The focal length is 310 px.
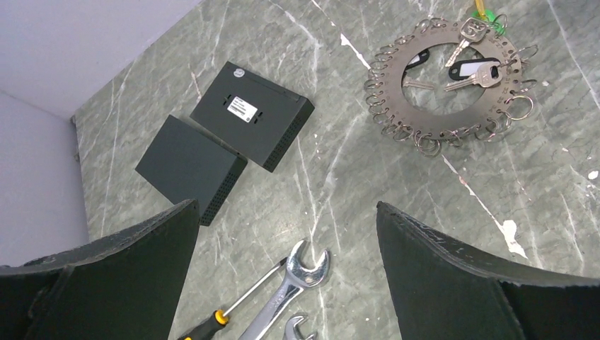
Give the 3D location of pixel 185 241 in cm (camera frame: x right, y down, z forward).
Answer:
(-4.9, 3.0, 13.3)

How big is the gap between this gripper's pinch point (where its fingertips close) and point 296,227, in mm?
208

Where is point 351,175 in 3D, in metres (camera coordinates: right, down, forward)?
(0.058, 0.004, 0.343)

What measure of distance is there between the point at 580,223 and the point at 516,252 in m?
0.05

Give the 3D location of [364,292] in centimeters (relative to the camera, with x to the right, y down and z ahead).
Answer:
(6.5, 12.0, 30.2)

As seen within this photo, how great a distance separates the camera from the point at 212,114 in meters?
0.42

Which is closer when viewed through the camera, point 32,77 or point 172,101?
point 172,101

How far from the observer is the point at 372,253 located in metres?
0.31

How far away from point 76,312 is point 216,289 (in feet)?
1.07

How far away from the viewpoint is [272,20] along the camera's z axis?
1.534 feet

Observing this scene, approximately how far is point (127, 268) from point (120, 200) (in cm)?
46.7

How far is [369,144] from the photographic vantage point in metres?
0.34

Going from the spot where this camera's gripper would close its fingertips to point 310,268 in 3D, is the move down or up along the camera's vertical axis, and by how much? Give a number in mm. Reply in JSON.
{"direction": "down", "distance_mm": 87}

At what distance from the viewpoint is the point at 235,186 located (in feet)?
1.32

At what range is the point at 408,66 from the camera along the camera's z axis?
0.35 metres

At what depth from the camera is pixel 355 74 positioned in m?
0.38

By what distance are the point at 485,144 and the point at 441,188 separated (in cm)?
5.9

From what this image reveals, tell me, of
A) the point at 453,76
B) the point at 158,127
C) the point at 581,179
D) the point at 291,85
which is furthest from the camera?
the point at 158,127

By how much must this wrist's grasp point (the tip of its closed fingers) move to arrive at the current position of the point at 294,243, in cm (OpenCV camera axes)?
(0.1, 6.3, 19.8)

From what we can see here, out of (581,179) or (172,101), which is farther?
(172,101)

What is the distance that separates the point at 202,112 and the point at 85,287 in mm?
391

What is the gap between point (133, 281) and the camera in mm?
90

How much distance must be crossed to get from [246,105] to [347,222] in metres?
0.20

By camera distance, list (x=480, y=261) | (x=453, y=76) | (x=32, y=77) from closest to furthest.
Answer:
(x=480, y=261) → (x=453, y=76) → (x=32, y=77)

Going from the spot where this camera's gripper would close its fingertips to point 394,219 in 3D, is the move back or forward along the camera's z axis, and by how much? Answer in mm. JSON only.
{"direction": "back", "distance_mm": 28}

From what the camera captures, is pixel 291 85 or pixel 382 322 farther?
pixel 291 85

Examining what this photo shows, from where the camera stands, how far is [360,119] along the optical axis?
1.177 ft
